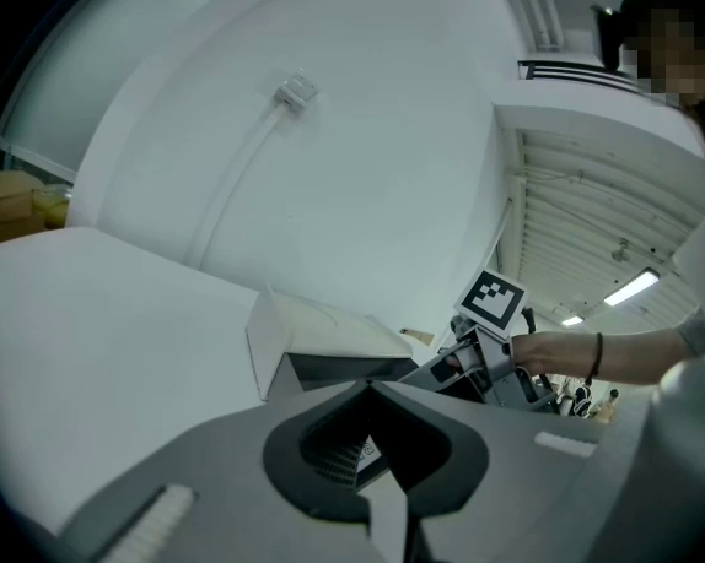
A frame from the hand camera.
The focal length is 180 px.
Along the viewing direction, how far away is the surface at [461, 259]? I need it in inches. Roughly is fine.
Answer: Its depth is about 52 inches.
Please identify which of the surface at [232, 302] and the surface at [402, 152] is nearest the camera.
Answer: The surface at [232, 302], I think.
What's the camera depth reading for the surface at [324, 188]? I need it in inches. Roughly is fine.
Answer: Close to 21 inches.
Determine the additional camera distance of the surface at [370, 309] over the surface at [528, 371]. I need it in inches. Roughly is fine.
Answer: By about 29 inches.
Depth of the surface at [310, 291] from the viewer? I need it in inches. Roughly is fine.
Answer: It's about 25 inches away.
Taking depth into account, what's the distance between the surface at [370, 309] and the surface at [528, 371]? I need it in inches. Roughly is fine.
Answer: They're about 29 inches apart.
